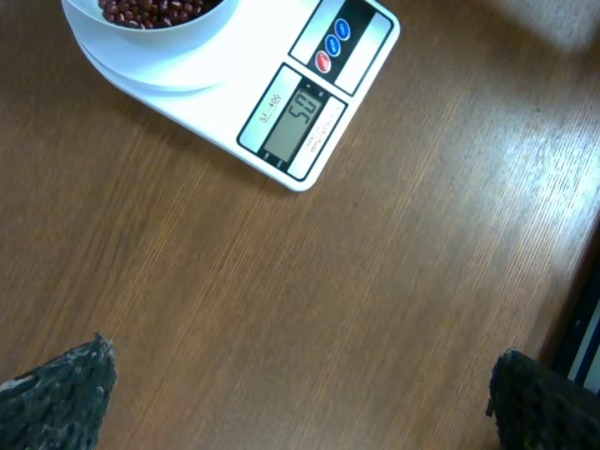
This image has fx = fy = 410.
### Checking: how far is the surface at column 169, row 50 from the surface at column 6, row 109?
139 mm

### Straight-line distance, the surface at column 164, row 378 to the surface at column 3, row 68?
254 mm

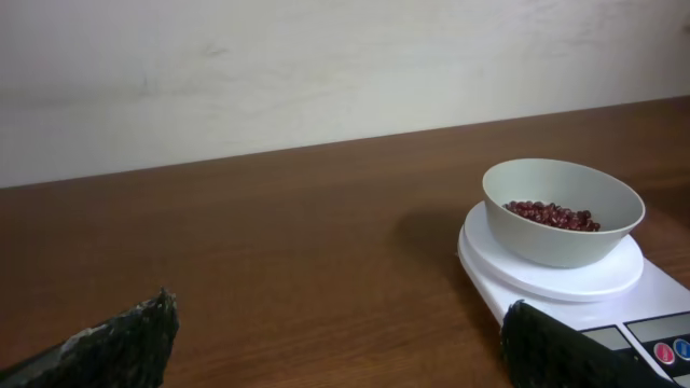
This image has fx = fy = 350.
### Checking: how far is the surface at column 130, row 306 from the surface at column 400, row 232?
280 mm

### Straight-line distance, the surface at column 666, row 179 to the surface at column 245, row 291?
554 mm

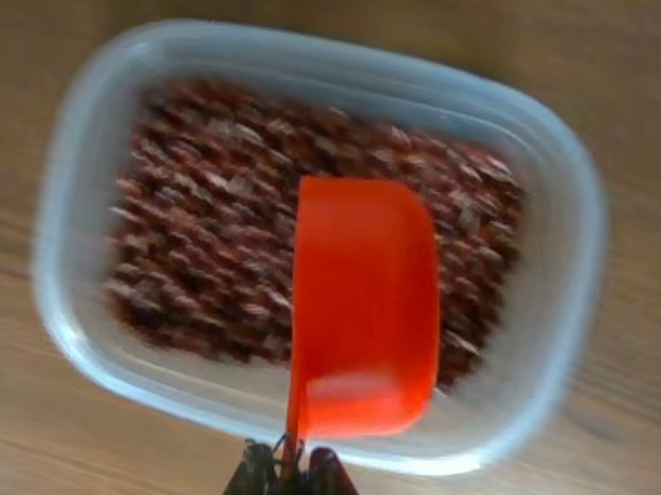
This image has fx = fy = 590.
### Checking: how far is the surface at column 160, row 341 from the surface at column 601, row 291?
171 mm

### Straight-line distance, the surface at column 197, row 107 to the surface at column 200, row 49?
22 mm

